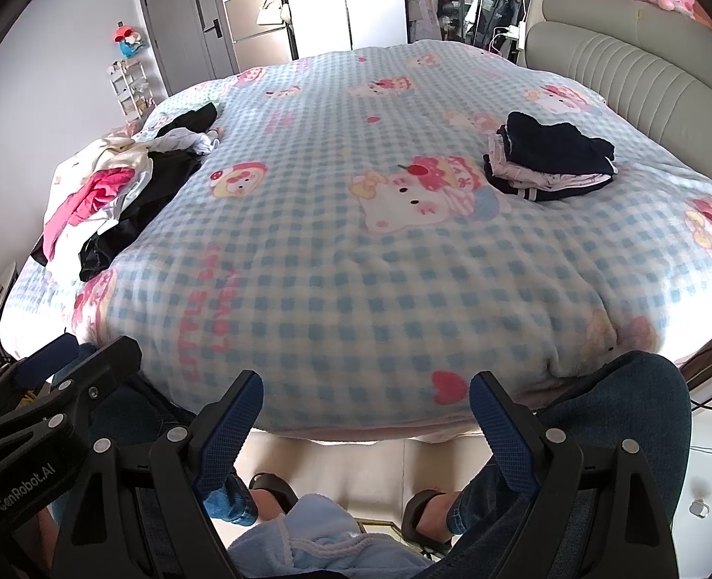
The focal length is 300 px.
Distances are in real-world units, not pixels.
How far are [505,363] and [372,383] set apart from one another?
4.67 inches

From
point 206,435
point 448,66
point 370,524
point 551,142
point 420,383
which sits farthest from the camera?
point 448,66

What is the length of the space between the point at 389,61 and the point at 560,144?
0.812 metres

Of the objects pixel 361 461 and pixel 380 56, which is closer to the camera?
pixel 361 461

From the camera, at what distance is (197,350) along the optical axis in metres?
0.273

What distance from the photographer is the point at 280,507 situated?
1.426 feet

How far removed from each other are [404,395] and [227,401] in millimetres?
182

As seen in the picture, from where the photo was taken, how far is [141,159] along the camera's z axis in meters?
0.385

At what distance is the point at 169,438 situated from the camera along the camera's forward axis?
0.067 meters

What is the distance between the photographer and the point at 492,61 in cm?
77.8

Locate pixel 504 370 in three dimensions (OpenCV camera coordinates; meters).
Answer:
(0.130, 0.070, 0.230)

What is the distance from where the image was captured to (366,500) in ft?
1.715

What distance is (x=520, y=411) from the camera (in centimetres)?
7.9

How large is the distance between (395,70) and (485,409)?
1040mm

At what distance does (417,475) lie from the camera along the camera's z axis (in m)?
0.542

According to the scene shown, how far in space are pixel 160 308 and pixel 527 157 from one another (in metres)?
0.528

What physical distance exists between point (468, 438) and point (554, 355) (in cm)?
44.4

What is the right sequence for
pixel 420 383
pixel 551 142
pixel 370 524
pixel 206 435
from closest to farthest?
pixel 206 435 → pixel 420 383 → pixel 551 142 → pixel 370 524

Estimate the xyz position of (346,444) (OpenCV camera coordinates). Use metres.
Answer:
(-0.024, 0.348, 0.606)

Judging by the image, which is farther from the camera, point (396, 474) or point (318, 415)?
point (396, 474)

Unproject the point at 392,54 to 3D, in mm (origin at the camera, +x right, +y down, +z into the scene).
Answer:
(135, -927, 893)

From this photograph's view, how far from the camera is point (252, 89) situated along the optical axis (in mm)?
869

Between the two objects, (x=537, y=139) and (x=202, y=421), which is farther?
(x=537, y=139)
